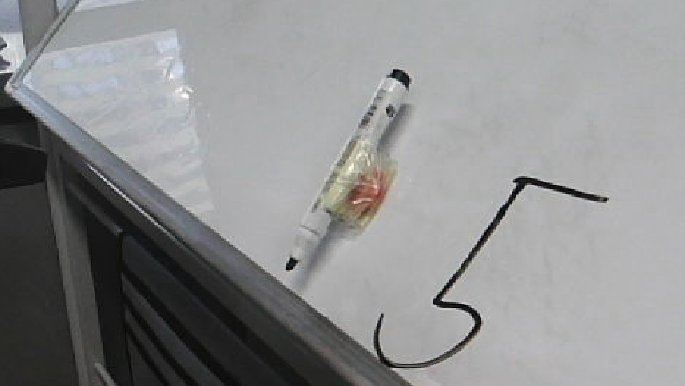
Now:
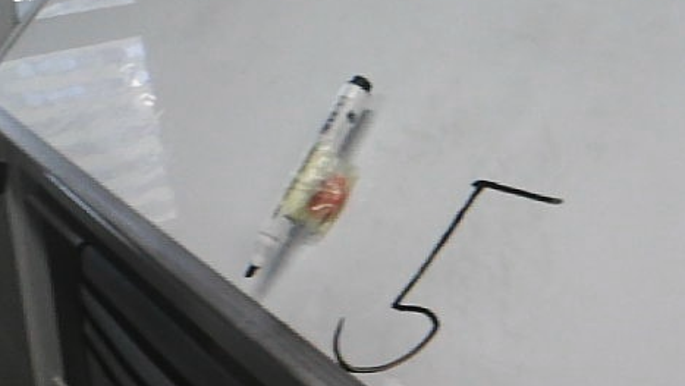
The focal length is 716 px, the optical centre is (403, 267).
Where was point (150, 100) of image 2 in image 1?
[187, 93]
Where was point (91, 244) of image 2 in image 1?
[131, 234]
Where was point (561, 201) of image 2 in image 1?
[606, 199]
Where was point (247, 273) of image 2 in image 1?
[286, 266]
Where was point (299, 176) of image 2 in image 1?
[339, 170]
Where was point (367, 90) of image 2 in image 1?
[406, 84]
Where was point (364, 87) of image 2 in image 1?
[403, 81]
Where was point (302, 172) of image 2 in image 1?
[342, 166]
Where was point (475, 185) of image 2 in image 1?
[518, 182]
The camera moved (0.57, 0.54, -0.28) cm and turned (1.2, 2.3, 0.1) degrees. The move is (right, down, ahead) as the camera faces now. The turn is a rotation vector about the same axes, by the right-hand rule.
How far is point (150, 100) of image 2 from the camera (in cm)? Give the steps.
Match in image 1: (187, 93)
Lens distortion: small
Without the rotation = (187, 93) rotated by (-1.2, -2.3, -0.1) degrees = (156, 107)
Parallax in y = 107 - 100 = 7 px, too small to triangulate
Depth ≈ 57.6 cm
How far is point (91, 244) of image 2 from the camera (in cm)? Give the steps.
Match in image 1: (131, 234)
Lens distortion: small
Without the rotation = (131, 234) rotated by (-1.2, -2.3, -0.1) degrees = (98, 249)
Parallax in x = 98 - 91 = 7 px, too small to triangulate
Depth ≈ 70.4 cm
